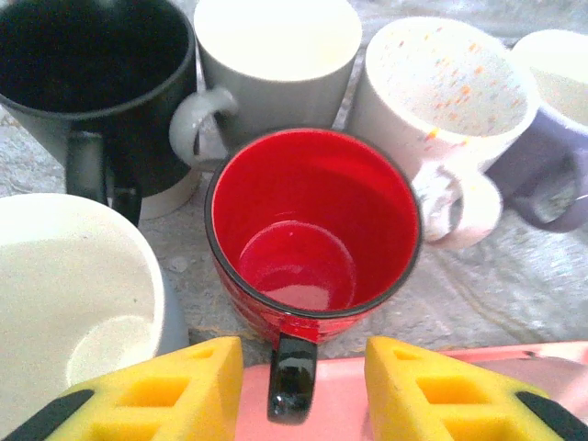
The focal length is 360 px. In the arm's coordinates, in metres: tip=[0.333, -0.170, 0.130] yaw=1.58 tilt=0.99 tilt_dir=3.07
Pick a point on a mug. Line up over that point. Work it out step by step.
Mug: at (444, 100)
Spot straight below the gripper: (290, 375)
Gap right in the image: about 0.095 m
Gap up in the image: about 0.163 m
Image right, in the arm's axes = (cos(yaw), sin(yaw)) = (cos(1.58), sin(1.58)) = (-0.009, 1.000)
Image up, in the arm's axes = (-sin(yaw), cos(yaw)) = (-1.000, -0.009)
Move = gap right * image right + gap up * image up = 0.095 * (-0.009, 1.000) + 0.163 * (-1.000, -0.009) = (-0.164, 0.094) m
Target = tip + move = (0.333, -0.170) + (-0.164, 0.094) = (0.169, -0.076) m
Distance to move = sqrt((-0.164)^2 + 0.094^2) = 0.189 m
Lined up to begin with (within 0.02 m)? 0.189 >= 0.02, so no
